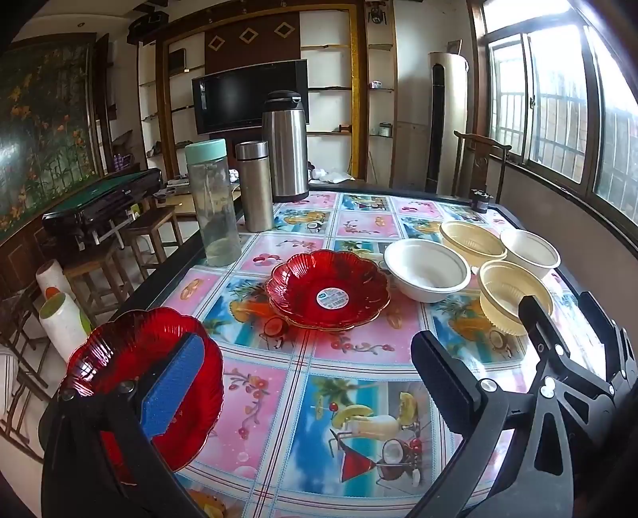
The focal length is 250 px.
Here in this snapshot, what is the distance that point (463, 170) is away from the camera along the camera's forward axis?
153.5 centimetres

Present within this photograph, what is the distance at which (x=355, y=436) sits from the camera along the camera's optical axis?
0.579 feet

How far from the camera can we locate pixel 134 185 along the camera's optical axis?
145.2cm

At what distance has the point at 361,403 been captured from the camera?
8.12 inches

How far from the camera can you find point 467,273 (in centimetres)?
29.0

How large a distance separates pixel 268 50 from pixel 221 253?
100.76 inches

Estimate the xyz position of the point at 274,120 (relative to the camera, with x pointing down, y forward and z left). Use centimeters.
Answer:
(-36.5, 56.3, 8.3)

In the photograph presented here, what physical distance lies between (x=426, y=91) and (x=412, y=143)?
1.998 feet

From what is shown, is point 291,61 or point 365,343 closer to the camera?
point 365,343

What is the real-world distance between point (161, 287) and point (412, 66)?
2.679 metres

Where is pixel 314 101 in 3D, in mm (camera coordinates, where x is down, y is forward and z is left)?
(-1608, 2110, -77)

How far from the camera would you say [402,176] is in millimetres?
2283

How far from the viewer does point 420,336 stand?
9.7cm

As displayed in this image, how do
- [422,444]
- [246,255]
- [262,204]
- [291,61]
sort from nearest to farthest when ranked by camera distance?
1. [422,444]
2. [246,255]
3. [262,204]
4. [291,61]

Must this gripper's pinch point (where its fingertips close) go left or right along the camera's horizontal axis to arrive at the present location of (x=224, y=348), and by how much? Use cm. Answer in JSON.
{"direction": "left", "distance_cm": 9.6}

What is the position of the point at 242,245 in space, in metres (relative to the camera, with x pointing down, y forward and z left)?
(-0.031, 0.476, 0.126)

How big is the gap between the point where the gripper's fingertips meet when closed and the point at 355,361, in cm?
15.1

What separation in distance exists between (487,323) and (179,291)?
46.7 centimetres

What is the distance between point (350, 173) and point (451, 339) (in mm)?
2426

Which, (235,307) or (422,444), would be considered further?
(235,307)

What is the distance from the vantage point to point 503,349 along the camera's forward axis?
0.230m

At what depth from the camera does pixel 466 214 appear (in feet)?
1.992

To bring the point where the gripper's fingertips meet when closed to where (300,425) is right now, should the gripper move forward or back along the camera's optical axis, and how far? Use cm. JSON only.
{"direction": "forward", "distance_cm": 5.9}

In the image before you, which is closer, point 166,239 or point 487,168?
point 487,168

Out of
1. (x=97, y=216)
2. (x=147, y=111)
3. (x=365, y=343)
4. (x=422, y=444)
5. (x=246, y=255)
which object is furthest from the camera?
(x=147, y=111)

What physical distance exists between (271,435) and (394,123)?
247.3 centimetres

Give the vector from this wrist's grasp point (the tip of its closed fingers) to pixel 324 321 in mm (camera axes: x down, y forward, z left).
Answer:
(41, 170, -23)
